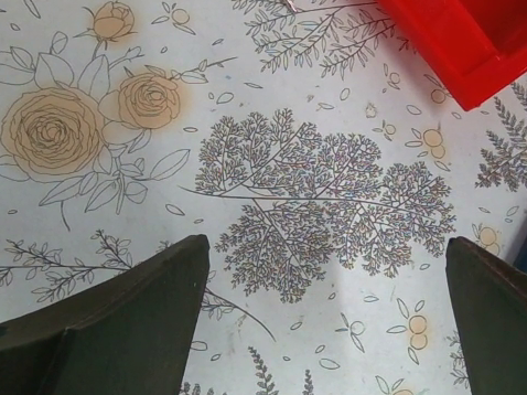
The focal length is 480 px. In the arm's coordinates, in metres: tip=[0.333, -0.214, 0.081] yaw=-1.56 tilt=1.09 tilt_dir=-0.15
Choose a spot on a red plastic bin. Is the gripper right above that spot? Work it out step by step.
Red plastic bin: at (486, 7)
Where the gripper would land: (282, 255)
Offset right in the image ≈ 0.116 m
Offset up in the image ≈ 0.144 m
Image right, in the arm's axes = (cos(yaw), sin(yaw)) = (cos(-1.56), sin(-1.56)) = (0.011, -1.000)
Image up, in the arm's axes = (-sin(yaw), cos(yaw)) = (1.000, 0.011)
Move = offset right × image right + offset up × image up = 0.116 × (0.011, -1.000) + 0.144 × (1.000, 0.011) = (0.145, -0.114) m
Target = tip + move = (0.333, -0.214) + (0.145, -0.114) = (0.478, -0.328) m
Length of the move = √(0.145² + (-0.114)²) = 0.184 m
Lined up (within 0.02 m)? 0.184 ≥ 0.02, so no
